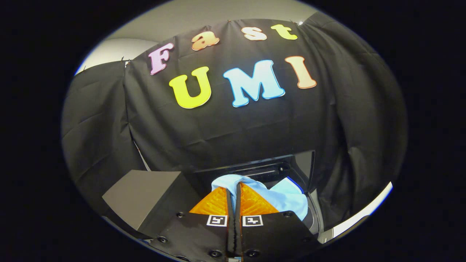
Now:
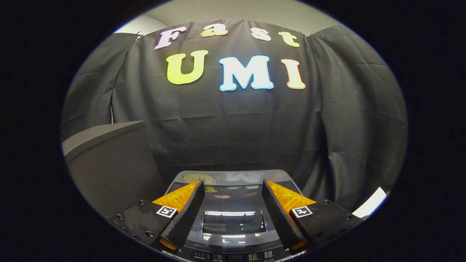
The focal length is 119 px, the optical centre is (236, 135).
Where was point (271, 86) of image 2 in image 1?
[283, 92]
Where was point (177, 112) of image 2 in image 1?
[200, 135]
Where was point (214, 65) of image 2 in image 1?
[220, 80]
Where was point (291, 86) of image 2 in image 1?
[302, 86]
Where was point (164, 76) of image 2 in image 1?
[174, 103]
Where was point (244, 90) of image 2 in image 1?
[257, 102]
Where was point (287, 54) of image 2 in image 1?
[289, 51]
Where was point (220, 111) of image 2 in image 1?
[240, 127]
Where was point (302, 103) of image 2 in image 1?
[317, 102]
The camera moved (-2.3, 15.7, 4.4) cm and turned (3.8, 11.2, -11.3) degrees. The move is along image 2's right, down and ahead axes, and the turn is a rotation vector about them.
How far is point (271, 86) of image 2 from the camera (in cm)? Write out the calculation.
In image 1: (283, 92)
Lens distortion: too large to triangulate
Estimated depth ≈ 71.9 cm
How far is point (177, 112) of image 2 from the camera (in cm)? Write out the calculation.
In image 1: (200, 135)
Lens distortion: too large to triangulate
Estimated depth ≈ 71.0 cm
